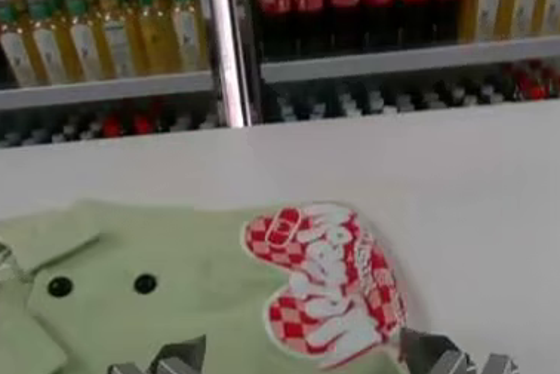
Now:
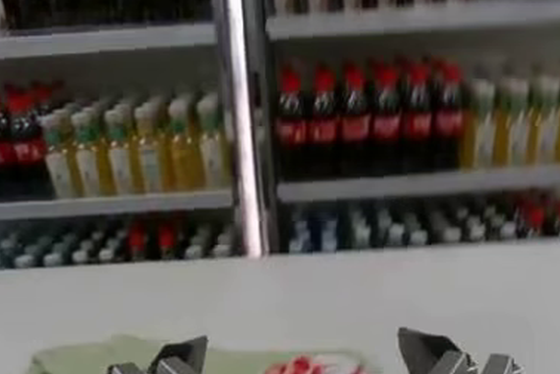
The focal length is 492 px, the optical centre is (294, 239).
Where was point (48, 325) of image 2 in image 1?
[4, 201]
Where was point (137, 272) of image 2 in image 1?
[103, 145]
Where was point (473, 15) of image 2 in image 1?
out of view
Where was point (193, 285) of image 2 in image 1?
[166, 155]
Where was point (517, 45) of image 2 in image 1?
out of view
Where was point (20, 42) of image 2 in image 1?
out of view
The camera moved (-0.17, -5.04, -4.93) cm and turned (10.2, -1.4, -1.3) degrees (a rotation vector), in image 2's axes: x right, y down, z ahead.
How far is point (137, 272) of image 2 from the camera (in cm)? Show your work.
Same point in image 1: (103, 145)
Lens distortion: small
Without the rotation = (103, 145) rotated by (-10.2, 1.4, 1.3) degrees = (121, 230)
Disparity in y = 230 - 272 = -42 px
Pixels from centre = 230 - 239 = -9 px
Depth = (focal length * move down - pixels from centre * move ahead) / disparity = (492 * (-5.04) - (-9) * (-4.93)) / (-42) = (-2479.68 - 44.37) / (-42) = -2524.05 / (-42) = 60.1 cm
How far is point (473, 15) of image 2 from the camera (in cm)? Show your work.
Same point in image 1: out of view, so can't triangulate
Depth by eye ≈ 87.5 cm
